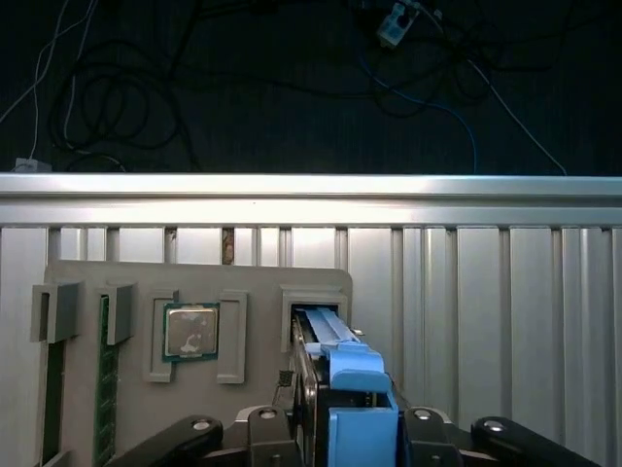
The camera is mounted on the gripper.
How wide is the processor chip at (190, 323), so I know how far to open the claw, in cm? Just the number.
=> 3.3
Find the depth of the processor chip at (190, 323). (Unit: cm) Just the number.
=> 24.8
